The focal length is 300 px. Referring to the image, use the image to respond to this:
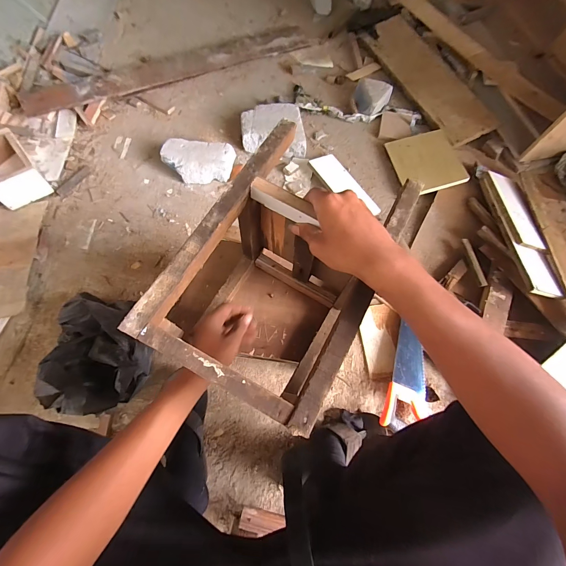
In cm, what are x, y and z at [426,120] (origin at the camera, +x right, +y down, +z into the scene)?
(50.0, -56.6, 103.0)

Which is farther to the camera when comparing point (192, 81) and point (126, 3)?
point (126, 3)

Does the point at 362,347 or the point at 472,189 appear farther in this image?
the point at 472,189

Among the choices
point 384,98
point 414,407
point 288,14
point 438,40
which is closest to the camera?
point 414,407

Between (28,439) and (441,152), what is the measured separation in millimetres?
1191

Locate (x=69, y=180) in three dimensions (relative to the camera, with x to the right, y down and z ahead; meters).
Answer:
(-0.653, -0.313, 0.901)

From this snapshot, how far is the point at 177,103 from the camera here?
1.042 meters

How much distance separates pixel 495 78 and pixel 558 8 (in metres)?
0.306

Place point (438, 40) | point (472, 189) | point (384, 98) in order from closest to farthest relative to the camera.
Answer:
1. point (472, 189)
2. point (384, 98)
3. point (438, 40)

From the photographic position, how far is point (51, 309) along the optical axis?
76.0 centimetres

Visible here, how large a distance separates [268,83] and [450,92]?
0.665 meters

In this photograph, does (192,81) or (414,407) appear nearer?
(414,407)

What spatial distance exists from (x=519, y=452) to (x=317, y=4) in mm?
1676

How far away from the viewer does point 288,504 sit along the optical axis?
338 millimetres

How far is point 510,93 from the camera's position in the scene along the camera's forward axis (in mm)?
1040

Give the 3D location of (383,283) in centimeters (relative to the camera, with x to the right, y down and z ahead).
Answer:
(9.6, 0.0, 28.3)

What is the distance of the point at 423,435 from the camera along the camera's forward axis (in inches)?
15.63

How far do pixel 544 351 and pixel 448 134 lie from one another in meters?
0.734

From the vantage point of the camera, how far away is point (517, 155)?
0.978m

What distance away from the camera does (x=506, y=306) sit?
2.511ft

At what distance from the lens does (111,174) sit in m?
0.928

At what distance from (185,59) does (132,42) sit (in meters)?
0.244

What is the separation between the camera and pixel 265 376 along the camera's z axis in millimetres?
732
